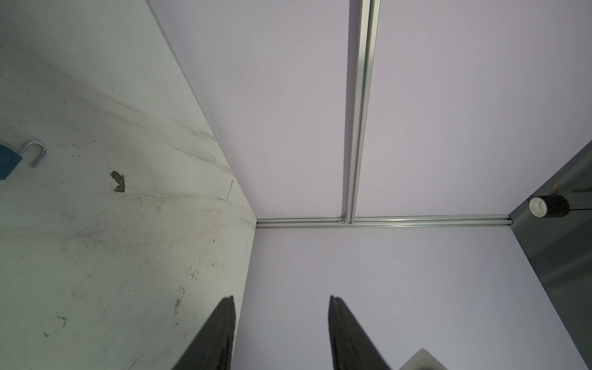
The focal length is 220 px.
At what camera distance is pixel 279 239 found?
92.0cm

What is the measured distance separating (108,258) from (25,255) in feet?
0.292

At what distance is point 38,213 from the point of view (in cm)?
22.0

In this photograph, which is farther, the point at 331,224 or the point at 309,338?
the point at 331,224

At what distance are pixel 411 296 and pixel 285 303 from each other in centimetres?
42.0

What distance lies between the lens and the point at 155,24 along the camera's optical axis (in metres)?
0.394

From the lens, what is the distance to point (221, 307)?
3.31 inches

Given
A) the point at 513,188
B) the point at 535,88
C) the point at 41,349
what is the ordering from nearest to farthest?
1. the point at 41,349
2. the point at 535,88
3. the point at 513,188

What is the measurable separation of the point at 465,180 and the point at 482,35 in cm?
41.5

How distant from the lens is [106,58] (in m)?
0.302

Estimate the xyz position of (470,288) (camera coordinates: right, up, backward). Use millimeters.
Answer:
(554, -309, -738)

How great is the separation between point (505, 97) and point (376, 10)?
352 mm

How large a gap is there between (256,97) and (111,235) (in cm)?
39.0

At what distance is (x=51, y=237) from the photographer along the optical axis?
0.756 ft

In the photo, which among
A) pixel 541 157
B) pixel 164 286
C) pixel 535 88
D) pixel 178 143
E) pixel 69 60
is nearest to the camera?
pixel 69 60

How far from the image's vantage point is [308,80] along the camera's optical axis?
499 millimetres

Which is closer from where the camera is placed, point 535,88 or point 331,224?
point 535,88

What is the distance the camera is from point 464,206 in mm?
803

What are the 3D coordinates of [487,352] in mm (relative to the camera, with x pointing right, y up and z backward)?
(534, -438, -650)

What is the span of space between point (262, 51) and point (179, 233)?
38.9 centimetres

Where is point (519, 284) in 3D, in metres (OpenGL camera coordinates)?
(0.694, -0.290, -0.728)

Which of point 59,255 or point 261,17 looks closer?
point 59,255

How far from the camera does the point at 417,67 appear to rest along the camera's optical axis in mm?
456
